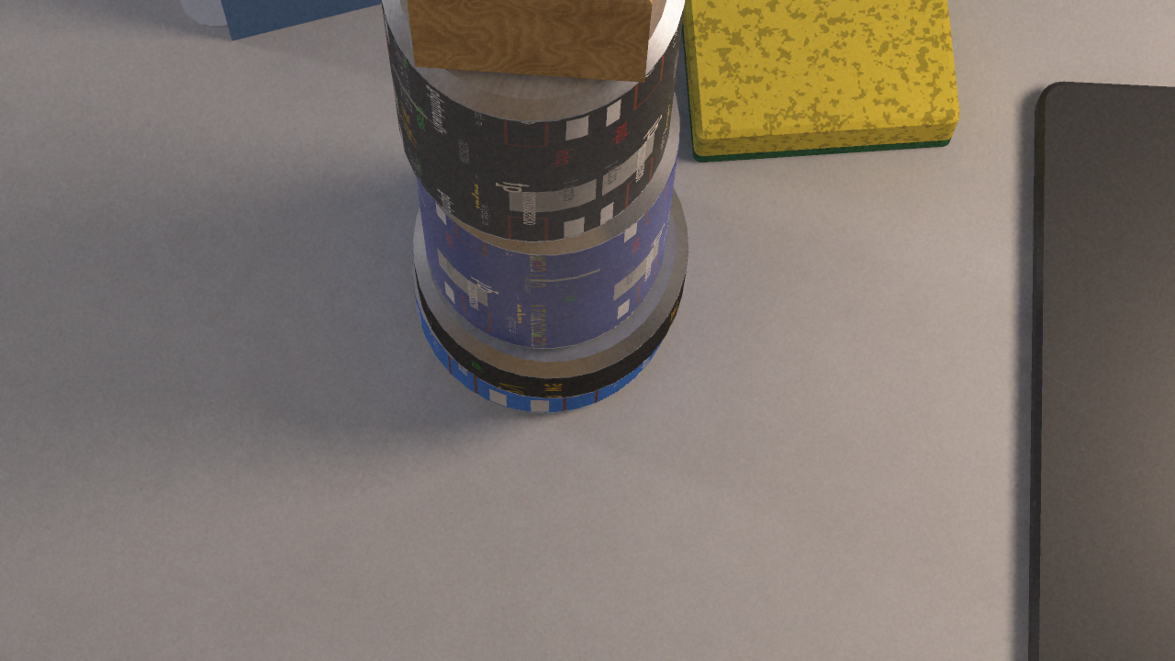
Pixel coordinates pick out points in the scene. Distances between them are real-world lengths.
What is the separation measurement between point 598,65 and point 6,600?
361 mm

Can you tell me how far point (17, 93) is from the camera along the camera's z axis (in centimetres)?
104.1

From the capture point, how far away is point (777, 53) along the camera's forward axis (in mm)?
1019

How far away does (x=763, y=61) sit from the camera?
3.341 feet

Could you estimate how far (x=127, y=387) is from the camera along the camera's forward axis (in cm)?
101.6

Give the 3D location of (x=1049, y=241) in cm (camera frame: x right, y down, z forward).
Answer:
(15.1, -2.9, 102.0)

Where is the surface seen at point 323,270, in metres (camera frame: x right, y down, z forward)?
(-0.087, -0.020, 1.027)

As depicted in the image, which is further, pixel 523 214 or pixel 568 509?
pixel 568 509

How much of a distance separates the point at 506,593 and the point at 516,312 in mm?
129

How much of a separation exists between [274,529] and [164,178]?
0.125m

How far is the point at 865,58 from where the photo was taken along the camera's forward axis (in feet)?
3.344

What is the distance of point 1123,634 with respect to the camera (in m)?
0.987

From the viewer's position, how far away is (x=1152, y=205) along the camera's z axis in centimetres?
102.4

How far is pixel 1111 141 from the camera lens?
3.377 ft

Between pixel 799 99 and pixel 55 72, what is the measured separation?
9.80 inches

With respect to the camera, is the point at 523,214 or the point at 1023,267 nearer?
the point at 523,214

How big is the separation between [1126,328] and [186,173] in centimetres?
31.4

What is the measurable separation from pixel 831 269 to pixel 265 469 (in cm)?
19.7

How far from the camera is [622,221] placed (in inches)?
33.34

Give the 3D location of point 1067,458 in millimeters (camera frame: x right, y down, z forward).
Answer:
(154, 41, 1002)
